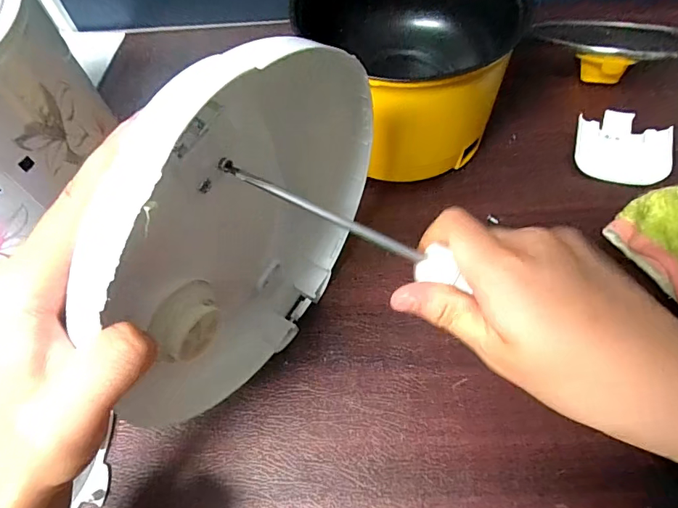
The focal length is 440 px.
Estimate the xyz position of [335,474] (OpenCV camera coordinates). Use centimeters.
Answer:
(-0.3, 14.5, 29.1)

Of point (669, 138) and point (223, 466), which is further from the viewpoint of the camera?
point (669, 138)

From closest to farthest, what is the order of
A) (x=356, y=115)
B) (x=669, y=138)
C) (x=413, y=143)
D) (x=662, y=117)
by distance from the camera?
(x=356, y=115) → (x=413, y=143) → (x=669, y=138) → (x=662, y=117)

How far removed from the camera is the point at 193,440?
30.8cm

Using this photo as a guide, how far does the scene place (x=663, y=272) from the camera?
0.333 metres

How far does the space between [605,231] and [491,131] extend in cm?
13.7

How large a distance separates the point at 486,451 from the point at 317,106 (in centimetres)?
24.4

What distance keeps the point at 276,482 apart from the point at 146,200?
0.225 metres

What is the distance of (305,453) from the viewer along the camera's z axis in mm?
298

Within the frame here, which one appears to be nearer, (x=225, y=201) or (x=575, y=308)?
(x=575, y=308)

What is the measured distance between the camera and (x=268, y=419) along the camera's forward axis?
1.019ft

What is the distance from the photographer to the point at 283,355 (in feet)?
1.098

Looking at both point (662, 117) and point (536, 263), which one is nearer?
point (536, 263)

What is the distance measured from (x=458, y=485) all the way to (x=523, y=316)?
0.162 meters

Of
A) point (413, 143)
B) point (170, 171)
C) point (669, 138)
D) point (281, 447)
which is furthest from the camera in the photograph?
point (669, 138)

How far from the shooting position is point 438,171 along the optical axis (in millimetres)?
394

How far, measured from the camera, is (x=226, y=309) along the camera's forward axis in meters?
0.295

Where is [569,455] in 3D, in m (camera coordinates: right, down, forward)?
(0.148, 0.129, 0.285)

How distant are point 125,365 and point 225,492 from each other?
186 millimetres

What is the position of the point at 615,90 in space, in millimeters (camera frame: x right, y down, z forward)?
(288, -170, 462)

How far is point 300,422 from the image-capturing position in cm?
30.8

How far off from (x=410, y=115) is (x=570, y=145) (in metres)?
0.184

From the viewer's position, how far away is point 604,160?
39.5 cm
